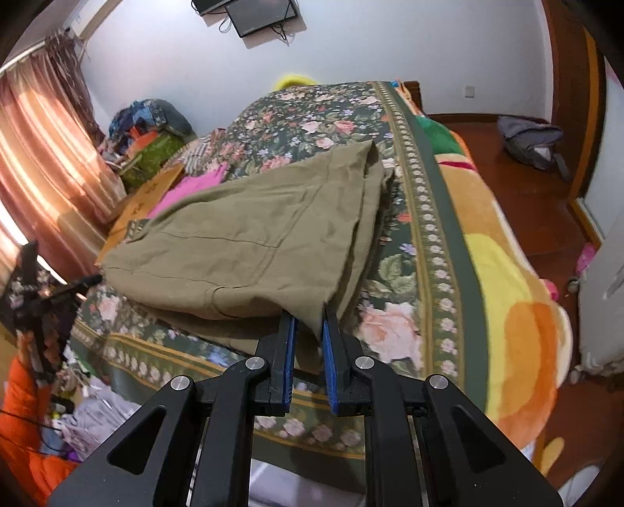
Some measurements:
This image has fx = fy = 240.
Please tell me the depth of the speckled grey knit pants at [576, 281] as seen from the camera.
Not found.
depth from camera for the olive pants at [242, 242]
~19.9 cm.
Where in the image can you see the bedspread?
[401, 327]
